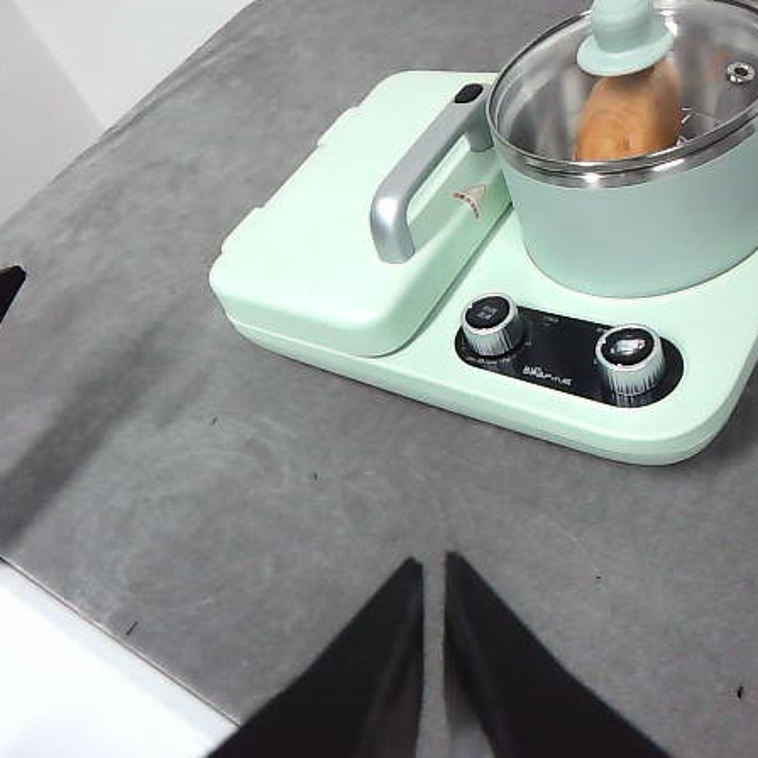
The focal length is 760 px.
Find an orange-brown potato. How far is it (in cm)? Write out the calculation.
Location: (631, 114)
Edge pixels: (580, 128), (680, 100)
Apparent span = √((680 − 580)² + (128 − 100)²) = 104 px
True span ≈ 5.5 cm
Distance = focal length × true span ÷ apparent span = 760 × 5.5 ÷ 104 = 40.2 cm
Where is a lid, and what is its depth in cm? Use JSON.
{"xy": [730, 46], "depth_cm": 41.2}
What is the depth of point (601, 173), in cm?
37.8
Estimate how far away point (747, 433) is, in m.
0.42
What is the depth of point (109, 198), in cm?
83.0
